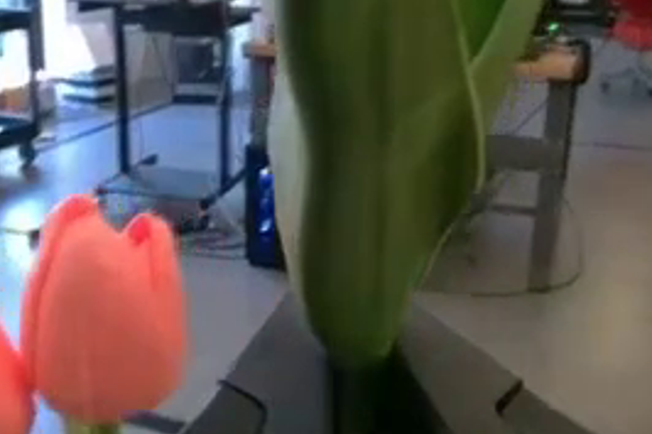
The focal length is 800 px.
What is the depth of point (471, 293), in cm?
307.5
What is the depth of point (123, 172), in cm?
398.3
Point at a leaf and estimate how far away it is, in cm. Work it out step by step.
Pixel: (376, 143)
Endpoints: (282, 55), (466, 54)
Span in the image = √((466 - 282)² + (55 - 54)²) = 184 px
True span ≈ 1.7 cm
Depth = focal length × true span / span in the image = 800 × 1.7 / 184 = 7.4 cm
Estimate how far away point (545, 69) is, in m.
2.782
